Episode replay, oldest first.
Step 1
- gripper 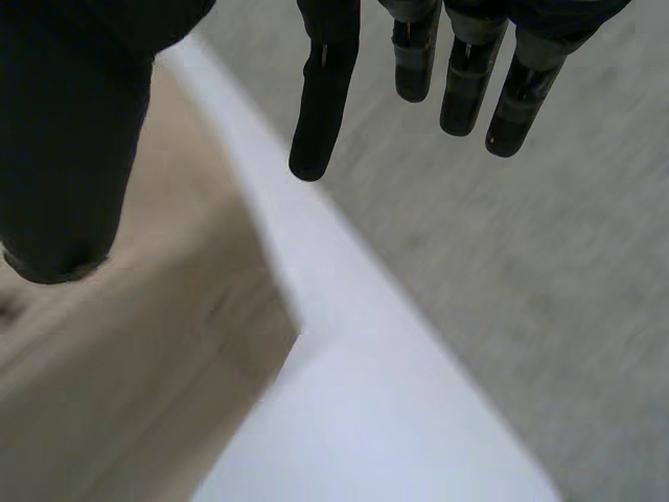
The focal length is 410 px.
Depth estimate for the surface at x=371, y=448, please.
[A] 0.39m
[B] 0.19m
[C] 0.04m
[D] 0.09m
[A] 0.39m
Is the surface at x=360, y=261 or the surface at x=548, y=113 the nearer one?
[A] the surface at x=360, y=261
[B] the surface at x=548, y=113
[B] the surface at x=548, y=113
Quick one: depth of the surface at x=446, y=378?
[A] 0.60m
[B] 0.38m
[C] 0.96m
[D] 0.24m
[A] 0.60m
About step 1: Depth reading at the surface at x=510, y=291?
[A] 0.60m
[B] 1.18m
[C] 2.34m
[A] 0.60m
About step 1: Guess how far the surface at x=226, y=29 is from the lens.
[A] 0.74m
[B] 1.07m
[A] 0.74m
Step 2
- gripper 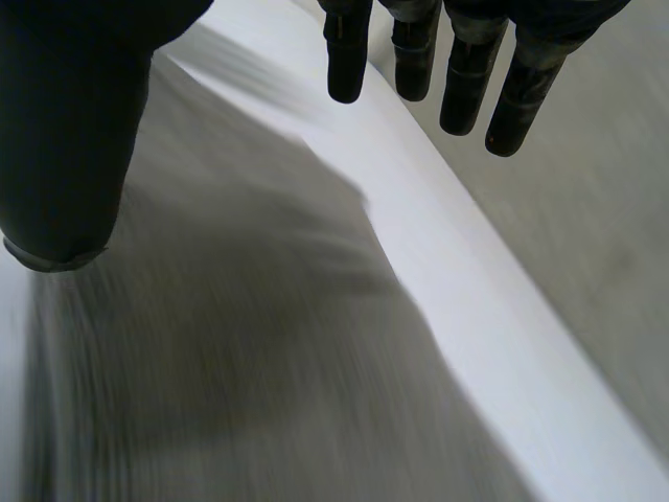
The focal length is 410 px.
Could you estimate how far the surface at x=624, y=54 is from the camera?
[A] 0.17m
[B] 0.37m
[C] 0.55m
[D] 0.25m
[C] 0.55m
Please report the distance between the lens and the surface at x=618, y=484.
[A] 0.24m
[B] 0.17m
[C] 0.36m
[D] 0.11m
[C] 0.36m
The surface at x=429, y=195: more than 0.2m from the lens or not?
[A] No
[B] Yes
[B] Yes
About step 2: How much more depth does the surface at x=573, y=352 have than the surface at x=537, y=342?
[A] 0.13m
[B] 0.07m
[B] 0.07m
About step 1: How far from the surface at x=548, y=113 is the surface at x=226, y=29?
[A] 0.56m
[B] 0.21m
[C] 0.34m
[A] 0.56m
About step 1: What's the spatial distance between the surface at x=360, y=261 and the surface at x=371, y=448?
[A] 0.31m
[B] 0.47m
[A] 0.31m
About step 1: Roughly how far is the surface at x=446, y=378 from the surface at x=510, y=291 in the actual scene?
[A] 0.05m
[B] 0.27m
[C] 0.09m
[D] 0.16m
[D] 0.16m
